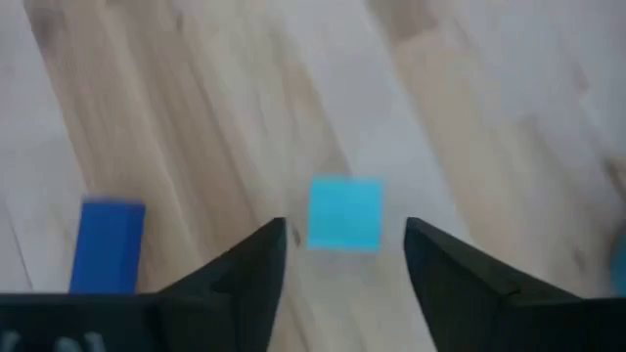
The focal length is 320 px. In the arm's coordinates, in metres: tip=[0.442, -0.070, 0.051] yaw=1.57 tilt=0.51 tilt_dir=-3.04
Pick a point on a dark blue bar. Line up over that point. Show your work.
Dark blue bar: pixel (109, 243)
Spot straight below the gripper: (344, 231)
Gap right in the image: about -0.113 m
Gap up in the image: about -0.007 m
Image right, in the arm's axes = (cos(yaw), sin(yaw)) = (cos(1.57), sin(1.57)) = (0.001, 1.000)
Image up, in the arm's axes = (-sin(yaw), cos(yaw)) = (-1.000, 0.001)
Move = gap right * image right + gap up * image up = -0.113 * (0.001, 1.000) + (-0.007) * (-1.000, 0.001) = (0.007, -0.113) m
New position = tip + move = (0.442, -0.070) + (0.007, -0.113) = (0.449, -0.183) m
Distance to move = sqrt(0.007^2 + (-0.113)^2) = 0.113 m
Lined up to begin with (within 0.02 m)? 0.113 >= 0.02, so no
